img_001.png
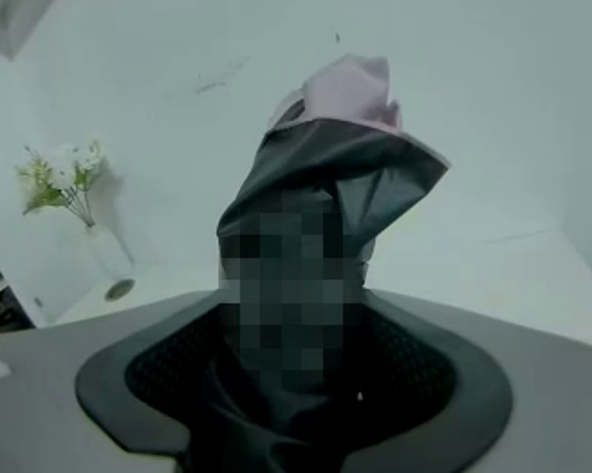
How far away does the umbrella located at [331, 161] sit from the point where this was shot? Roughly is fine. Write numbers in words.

Ninety millimetres.

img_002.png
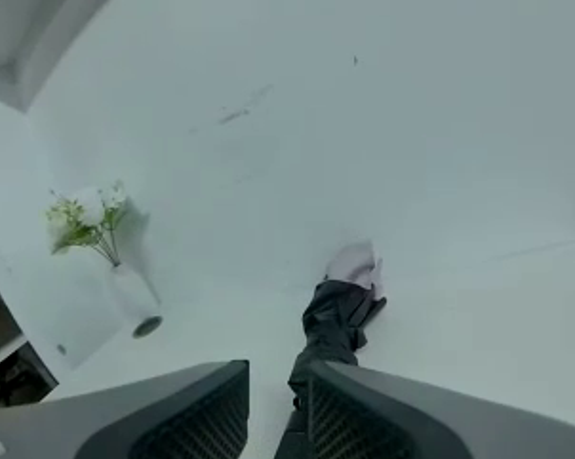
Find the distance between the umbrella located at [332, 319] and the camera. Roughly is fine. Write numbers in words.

Two hundred sixty-two millimetres.

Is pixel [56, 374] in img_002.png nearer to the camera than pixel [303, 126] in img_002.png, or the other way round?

Pixel [303, 126] in img_002.png.

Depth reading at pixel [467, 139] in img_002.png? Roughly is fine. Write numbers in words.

Two hundred eighty millimetres.

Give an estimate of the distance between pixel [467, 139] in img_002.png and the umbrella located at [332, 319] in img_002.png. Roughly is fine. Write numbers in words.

Two hundred forty-one millimetres.

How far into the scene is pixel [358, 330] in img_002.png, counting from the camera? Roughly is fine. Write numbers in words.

Two hundred seventy-two millimetres.

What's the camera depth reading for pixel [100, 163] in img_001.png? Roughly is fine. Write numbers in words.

Four hundred twenty-seven millimetres.

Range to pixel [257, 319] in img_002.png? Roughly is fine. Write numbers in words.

Four hundred fifteen millimetres.

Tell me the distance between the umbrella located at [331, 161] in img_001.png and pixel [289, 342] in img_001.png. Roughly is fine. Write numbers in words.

Sixty-three millimetres.

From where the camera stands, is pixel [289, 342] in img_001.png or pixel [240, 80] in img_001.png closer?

Pixel [289, 342] in img_001.png.

